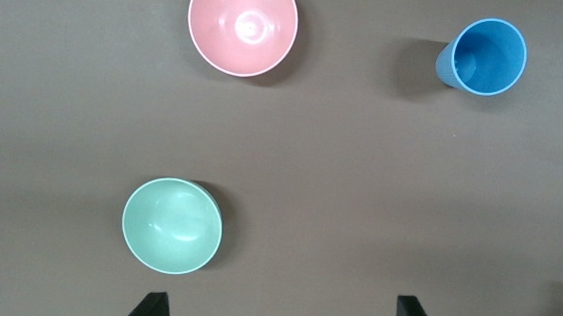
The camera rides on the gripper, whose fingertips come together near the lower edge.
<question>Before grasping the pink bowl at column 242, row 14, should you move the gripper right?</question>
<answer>Nope.</answer>
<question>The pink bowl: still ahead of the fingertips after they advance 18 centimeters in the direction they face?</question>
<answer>Yep.</answer>
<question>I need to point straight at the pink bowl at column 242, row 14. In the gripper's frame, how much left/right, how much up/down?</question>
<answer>Left 7.8 centimeters; up 21.5 centimeters.</answer>
